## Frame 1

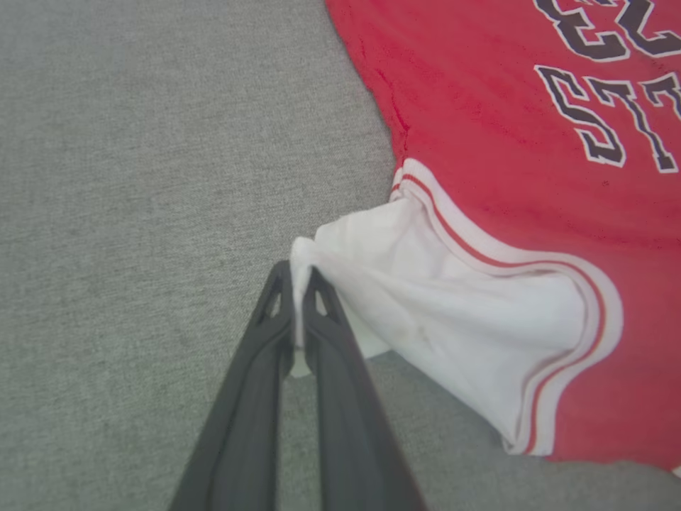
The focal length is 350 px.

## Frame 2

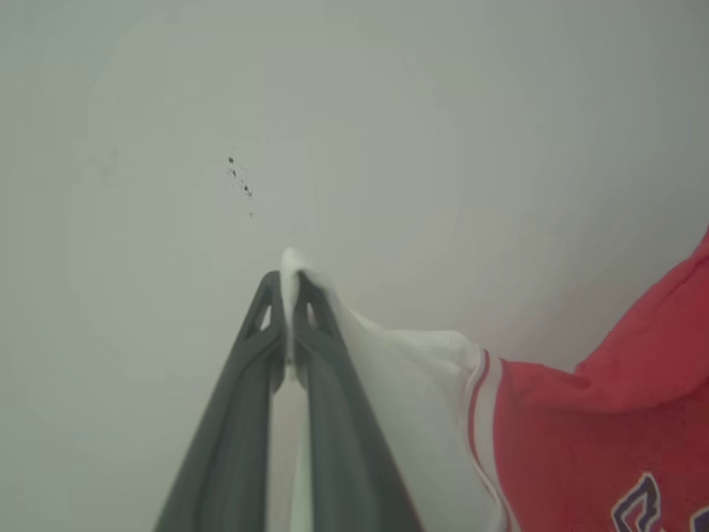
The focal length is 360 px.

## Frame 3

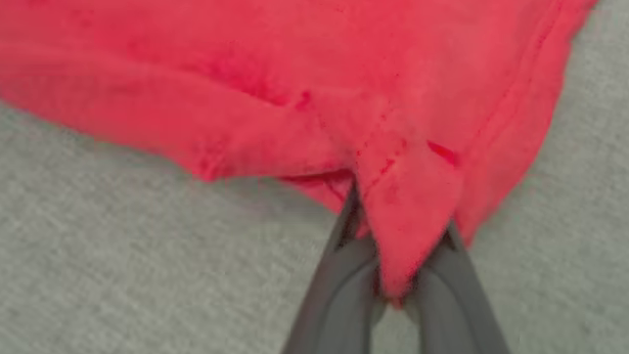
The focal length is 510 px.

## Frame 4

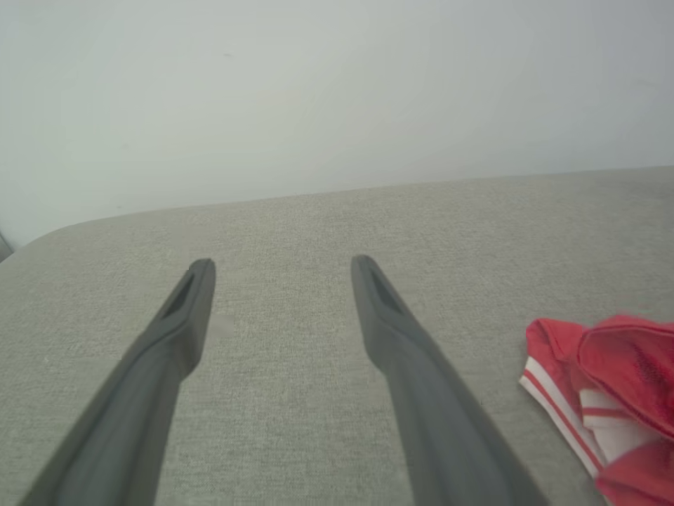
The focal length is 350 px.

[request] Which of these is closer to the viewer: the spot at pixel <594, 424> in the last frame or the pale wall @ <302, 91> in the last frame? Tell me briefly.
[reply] the spot at pixel <594, 424> in the last frame
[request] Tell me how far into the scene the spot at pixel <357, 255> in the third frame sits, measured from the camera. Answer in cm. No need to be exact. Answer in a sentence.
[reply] It's roughly 8 cm from the lens.
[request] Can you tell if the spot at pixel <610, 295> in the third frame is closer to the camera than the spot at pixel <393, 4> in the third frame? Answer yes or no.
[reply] yes
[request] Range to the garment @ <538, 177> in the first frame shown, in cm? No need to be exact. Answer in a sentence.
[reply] That's 17 cm.
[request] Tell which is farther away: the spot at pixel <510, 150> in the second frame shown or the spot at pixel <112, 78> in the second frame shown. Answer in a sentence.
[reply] The spot at pixel <510, 150> in the second frame shown is the more distant one.
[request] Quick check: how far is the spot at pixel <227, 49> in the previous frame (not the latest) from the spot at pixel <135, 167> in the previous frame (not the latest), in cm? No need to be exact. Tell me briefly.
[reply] 5 cm or so.
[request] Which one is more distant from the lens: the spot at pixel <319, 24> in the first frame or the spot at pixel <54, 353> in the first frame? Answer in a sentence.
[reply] The spot at pixel <319, 24> in the first frame is further.
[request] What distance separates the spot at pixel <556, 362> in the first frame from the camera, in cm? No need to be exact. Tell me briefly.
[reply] Approximately 14 cm.
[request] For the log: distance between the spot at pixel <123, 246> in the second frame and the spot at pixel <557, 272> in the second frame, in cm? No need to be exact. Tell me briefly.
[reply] 46 cm or so.
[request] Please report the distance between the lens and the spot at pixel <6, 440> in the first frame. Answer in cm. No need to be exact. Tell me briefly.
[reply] Looks like 12 cm.
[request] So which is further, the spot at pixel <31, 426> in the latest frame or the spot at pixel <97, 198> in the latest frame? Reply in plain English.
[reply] The spot at pixel <97, 198> in the latest frame, I'd say.
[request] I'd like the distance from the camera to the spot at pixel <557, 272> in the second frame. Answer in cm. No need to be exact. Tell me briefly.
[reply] About 43 cm from the camera.
